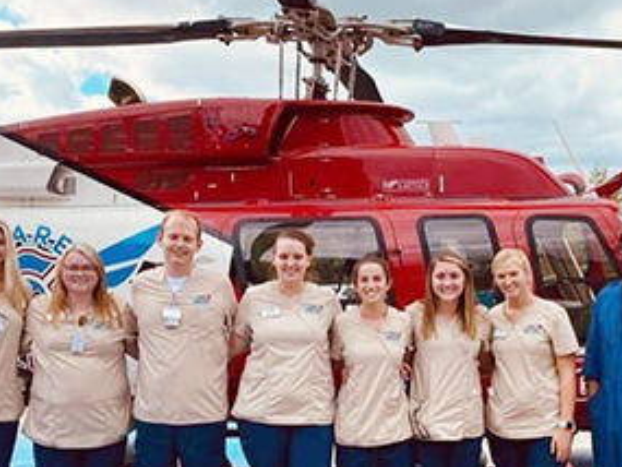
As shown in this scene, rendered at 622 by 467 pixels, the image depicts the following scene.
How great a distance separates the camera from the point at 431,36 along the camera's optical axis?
5.46 meters

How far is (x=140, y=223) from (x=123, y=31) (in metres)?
1.13

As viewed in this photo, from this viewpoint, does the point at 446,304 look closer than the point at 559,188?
Yes

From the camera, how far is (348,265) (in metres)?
5.01

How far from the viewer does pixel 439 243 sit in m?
4.99

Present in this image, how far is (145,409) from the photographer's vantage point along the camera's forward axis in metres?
4.06

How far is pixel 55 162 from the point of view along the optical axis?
5488 mm

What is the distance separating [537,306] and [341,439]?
1122mm

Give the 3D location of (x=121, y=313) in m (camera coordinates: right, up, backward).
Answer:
(-0.92, -0.39, -4.25)

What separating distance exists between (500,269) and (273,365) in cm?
115

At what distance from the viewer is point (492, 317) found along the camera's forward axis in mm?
4166

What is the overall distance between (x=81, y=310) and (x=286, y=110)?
1.84 m

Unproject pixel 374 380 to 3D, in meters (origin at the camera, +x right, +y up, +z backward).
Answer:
(0.29, -0.68, -3.97)

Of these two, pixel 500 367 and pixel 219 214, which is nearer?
pixel 500 367

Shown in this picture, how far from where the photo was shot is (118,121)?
17.8 ft

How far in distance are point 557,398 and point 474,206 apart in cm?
147

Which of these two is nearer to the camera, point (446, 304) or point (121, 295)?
point (446, 304)

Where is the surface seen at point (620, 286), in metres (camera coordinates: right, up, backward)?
(1.51, -0.26, -4.17)

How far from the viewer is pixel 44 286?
536 cm

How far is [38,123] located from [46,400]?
2145 mm

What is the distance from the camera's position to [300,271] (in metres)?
4.04
